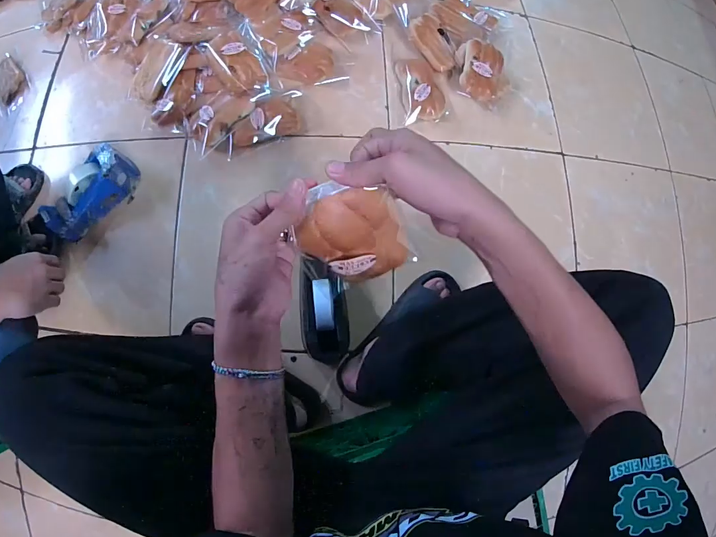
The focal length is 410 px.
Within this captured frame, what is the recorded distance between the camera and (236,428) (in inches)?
12.53

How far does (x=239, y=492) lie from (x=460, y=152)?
0.705 meters

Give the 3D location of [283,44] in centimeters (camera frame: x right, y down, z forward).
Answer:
(-14.2, -45.0, 72.2)

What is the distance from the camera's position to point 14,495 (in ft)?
1.860

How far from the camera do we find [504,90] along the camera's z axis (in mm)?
786

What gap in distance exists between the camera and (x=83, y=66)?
0.695 metres

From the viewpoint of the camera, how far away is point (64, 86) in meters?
0.693

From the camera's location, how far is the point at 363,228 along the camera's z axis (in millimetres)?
354

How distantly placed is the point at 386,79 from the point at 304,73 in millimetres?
170

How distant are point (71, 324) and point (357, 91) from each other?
0.714m

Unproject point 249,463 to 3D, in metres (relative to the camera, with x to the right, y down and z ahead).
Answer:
(-0.089, 0.171, 0.317)

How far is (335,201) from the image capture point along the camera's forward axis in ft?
1.104

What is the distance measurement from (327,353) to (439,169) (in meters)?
0.390

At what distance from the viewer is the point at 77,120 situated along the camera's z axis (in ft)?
2.261

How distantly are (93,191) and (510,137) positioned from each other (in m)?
0.842

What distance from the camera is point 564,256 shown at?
2.536 feet

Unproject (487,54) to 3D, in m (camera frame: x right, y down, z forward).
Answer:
(0.287, -0.442, 0.746)

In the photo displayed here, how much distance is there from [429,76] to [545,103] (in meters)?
0.291
